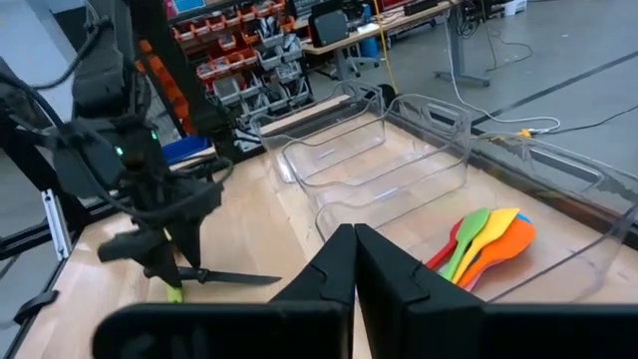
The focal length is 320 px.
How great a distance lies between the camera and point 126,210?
355mm

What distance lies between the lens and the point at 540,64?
2951 millimetres

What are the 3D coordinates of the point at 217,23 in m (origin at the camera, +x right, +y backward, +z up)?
(-0.672, -2.085, 1.026)

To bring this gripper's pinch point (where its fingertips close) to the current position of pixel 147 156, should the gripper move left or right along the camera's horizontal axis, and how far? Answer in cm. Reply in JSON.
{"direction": "left", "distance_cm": 21.4}

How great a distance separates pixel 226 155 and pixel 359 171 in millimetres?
346

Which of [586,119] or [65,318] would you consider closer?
[65,318]

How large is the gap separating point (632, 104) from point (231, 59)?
265.2 centimetres

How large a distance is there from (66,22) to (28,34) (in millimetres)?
628

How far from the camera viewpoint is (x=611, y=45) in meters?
2.874

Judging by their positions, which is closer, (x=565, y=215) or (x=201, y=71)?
(x=565, y=215)

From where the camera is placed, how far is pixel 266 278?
43.2 centimetres

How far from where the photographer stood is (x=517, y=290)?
32.0cm

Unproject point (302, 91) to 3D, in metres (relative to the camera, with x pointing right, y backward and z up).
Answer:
(-0.134, -2.388, 0.663)

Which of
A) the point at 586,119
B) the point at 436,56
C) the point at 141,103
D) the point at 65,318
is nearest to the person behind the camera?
the point at 141,103

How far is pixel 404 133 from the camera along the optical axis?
670 millimetres

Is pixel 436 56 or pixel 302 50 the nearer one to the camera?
pixel 302 50

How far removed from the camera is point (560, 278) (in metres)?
0.317

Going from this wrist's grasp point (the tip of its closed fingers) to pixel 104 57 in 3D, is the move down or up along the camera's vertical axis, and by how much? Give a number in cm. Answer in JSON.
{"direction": "up", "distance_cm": 16.6}

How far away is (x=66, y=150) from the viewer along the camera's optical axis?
304 millimetres

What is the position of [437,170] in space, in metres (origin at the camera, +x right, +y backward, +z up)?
(0.193, -0.530, 0.017)

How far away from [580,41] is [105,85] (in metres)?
4.185

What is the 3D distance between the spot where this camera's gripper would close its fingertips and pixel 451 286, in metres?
0.049

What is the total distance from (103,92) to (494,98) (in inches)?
114.46

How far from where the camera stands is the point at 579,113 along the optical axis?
83.87 inches

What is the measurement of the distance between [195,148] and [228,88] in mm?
516

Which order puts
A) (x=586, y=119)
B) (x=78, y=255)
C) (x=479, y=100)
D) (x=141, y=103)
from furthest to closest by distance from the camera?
(x=479, y=100), (x=586, y=119), (x=78, y=255), (x=141, y=103)

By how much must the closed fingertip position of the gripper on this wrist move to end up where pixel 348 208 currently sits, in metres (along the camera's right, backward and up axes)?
(0.034, -0.403, -0.027)
